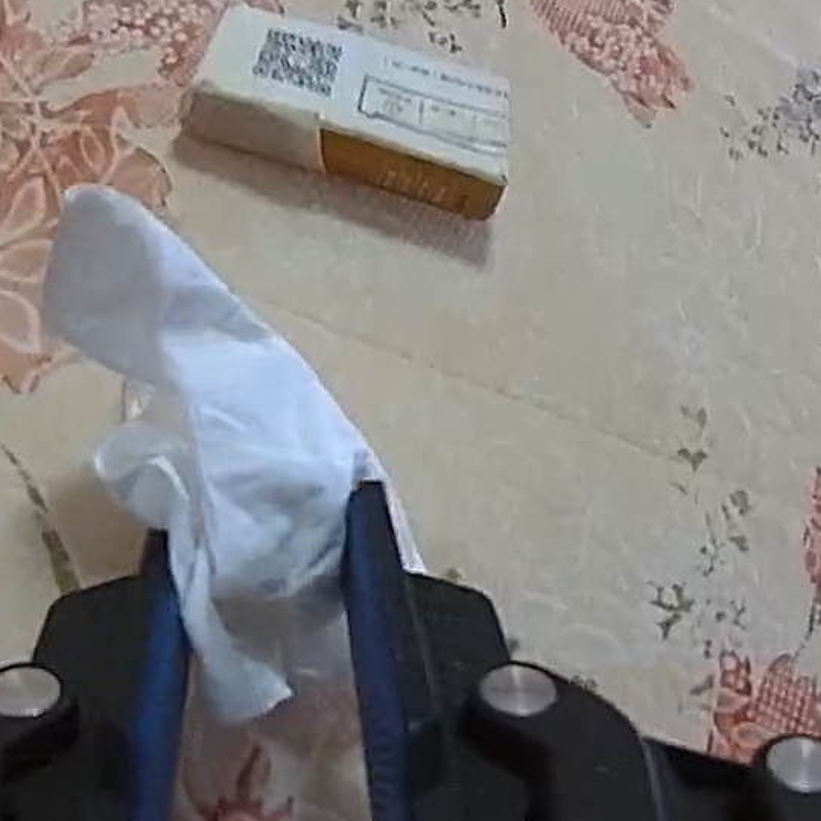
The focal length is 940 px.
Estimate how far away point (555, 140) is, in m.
0.224
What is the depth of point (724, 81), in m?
0.268
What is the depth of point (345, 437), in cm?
12.3
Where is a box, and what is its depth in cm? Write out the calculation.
Location: (350, 131)
Opposite edges: (201, 62), (508, 154)
Apparent span = √((508 - 201)² + (154 - 62)²) = 320 px
Actual span ≈ 6.5 cm
Distance from the camera = focal length · actual span / apparent span = 940 · 6.5 / 320 = 19.1 cm
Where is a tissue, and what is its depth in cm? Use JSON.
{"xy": [195, 382], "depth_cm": 11.6}
